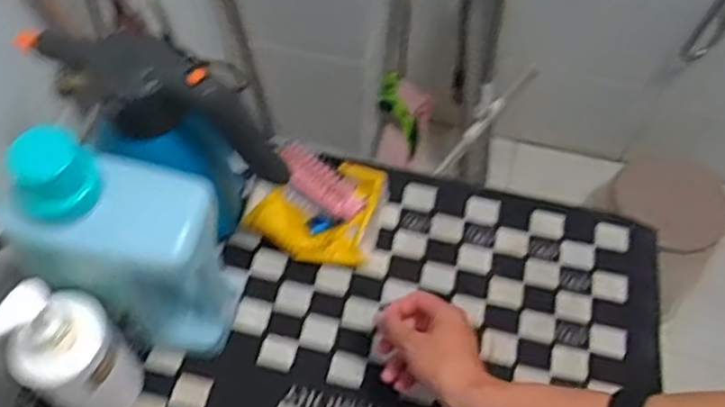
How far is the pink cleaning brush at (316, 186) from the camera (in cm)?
73.5
